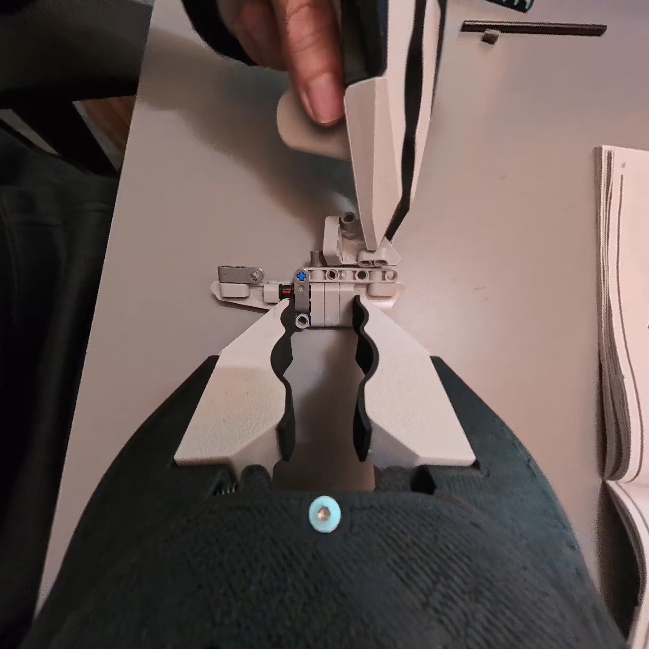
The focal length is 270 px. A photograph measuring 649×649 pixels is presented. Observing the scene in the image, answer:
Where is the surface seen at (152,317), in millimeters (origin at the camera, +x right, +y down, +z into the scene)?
(-99, -4, 158)

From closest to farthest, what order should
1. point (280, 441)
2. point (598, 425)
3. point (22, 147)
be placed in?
point (280, 441) < point (598, 425) < point (22, 147)

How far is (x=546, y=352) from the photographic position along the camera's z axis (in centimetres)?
15.2

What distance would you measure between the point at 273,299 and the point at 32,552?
7.19 inches

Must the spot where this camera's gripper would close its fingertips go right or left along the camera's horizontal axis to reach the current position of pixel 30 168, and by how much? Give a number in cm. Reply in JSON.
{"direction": "left", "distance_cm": 18.7}

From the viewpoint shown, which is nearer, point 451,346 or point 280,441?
point 280,441

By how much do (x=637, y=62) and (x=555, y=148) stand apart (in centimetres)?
9.0

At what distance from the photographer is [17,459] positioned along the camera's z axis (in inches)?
5.57

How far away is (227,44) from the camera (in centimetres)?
14.2

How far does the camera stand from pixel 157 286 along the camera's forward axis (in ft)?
0.53

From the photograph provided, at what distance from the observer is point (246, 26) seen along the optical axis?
4.97 inches

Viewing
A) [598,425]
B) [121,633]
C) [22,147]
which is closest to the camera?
[121,633]

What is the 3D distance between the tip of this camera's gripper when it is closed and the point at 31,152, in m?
0.21

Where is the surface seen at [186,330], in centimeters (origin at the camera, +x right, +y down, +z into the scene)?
(-8.0, 0.3, 15.6)

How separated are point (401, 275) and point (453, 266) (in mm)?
31

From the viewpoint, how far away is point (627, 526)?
0.421ft

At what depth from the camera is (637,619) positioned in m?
0.12

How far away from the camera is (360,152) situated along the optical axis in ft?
0.35

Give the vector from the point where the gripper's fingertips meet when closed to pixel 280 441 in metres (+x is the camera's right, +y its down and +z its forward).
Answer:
(-0.012, 0.046, -0.080)

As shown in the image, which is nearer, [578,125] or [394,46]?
[394,46]

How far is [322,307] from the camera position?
0.479 feet

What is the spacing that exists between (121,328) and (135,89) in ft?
0.76

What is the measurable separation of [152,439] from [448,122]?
0.23m

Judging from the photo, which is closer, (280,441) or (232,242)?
(280,441)

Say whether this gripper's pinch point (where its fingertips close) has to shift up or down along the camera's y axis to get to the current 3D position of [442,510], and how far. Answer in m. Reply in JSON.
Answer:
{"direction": "down", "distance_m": 0.049}

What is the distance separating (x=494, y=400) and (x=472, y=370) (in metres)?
0.02

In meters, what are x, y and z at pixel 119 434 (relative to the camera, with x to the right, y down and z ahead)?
(-0.111, 0.059, 0.147)
